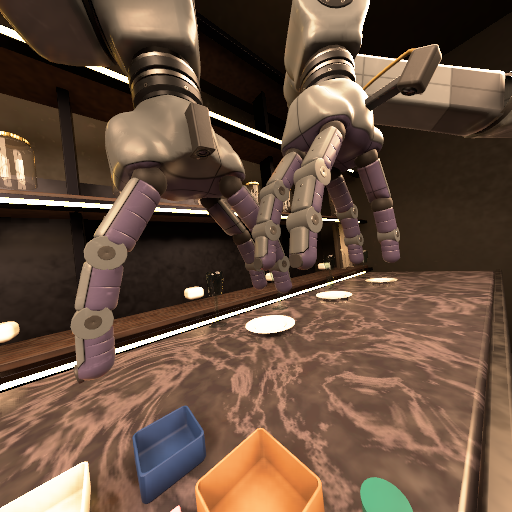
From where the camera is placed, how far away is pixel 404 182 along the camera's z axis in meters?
2.479

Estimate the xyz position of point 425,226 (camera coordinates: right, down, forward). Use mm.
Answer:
(2068, -360, 2356)

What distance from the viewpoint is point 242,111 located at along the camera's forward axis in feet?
8.427

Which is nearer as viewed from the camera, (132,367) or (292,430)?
(292,430)

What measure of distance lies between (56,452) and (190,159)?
2.051 ft

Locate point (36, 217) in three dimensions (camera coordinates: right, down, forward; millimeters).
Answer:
(-1235, -217, 1086)

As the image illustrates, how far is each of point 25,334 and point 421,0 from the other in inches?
145.56

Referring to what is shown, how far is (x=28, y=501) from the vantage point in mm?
273

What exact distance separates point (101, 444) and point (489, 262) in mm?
3170

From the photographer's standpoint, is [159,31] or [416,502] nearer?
[159,31]

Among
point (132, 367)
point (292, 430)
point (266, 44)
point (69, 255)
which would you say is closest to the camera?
point (292, 430)

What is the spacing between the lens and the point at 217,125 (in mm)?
1451

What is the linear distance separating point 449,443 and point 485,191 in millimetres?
2787

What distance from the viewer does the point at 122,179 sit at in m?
0.149

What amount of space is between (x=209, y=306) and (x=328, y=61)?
4.365 ft

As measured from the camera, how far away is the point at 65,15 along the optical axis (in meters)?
0.139

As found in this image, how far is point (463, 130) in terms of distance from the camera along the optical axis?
311mm

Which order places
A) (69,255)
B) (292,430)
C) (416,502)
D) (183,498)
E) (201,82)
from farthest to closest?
(201,82) → (69,255) → (292,430) → (183,498) → (416,502)

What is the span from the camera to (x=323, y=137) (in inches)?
6.38

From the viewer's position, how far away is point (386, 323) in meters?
0.819

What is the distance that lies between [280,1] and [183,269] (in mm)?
2245

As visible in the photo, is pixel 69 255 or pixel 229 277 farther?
pixel 229 277

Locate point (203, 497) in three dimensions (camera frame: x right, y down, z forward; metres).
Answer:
(-0.070, 0.320, 0.256)
